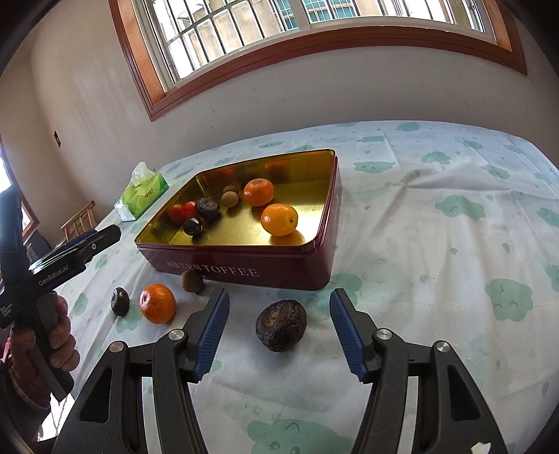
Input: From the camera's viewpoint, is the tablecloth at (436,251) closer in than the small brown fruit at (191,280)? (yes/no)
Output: yes
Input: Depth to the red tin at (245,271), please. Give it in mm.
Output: 181 mm
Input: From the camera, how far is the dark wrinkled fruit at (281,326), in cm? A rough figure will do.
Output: 13 cm
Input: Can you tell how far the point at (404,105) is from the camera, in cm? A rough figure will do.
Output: 46 cm
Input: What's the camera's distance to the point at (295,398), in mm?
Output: 111 mm
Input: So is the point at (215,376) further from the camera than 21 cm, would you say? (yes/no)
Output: no
